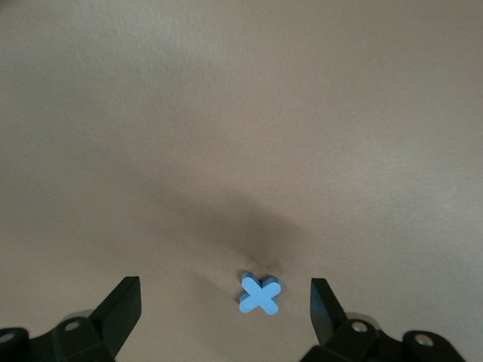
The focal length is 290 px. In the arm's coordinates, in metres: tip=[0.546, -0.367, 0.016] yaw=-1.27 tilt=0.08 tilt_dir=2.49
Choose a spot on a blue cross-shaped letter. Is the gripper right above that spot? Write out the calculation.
Blue cross-shaped letter: at (260, 295)
Spot straight below the gripper: (229, 277)
Error right in the image: about 0.020 m
Error up in the image: about -0.007 m
Image right, in the arm's axes = (cos(yaw), sin(yaw)) = (cos(-1.27), sin(-1.27)) = (0.296, -0.955)
Image up, in the arm's axes = (-sin(yaw), cos(yaw)) = (0.955, 0.296)
Move = error right * image right + error up * image up = 0.020 * (0.296, -0.955) + (-0.007) * (0.955, 0.296) = (-0.001, -0.021) m
New position = tip + move = (0.546, -0.367) + (-0.001, -0.021) = (0.545, -0.388) m
Distance to move = sqrt((-0.001)^2 + (-0.021)^2) = 0.021 m
Lined up (within 0.02 m)? 0.021 >= 0.02, so no
